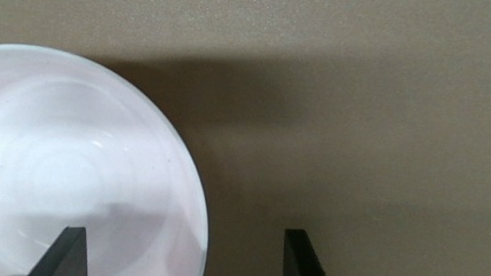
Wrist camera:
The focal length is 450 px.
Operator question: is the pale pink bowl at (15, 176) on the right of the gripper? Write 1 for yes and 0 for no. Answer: 0
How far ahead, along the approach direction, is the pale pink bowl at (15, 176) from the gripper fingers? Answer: 2.1 centimeters.
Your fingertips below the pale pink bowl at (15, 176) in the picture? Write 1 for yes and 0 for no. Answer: 1.
